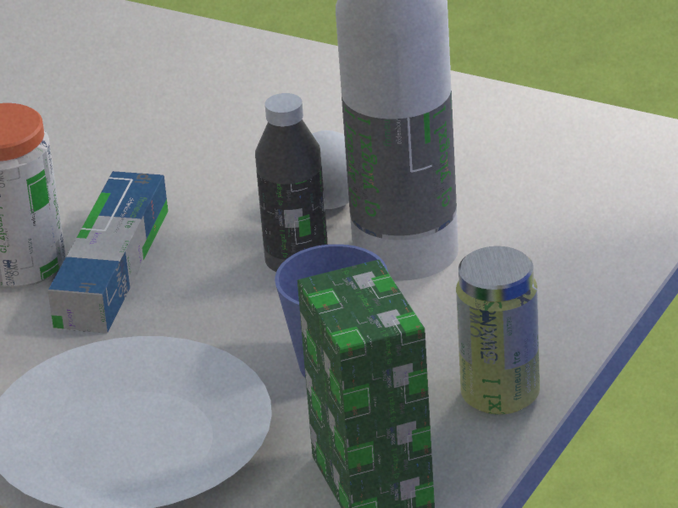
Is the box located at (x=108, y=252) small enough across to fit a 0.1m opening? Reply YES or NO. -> YES
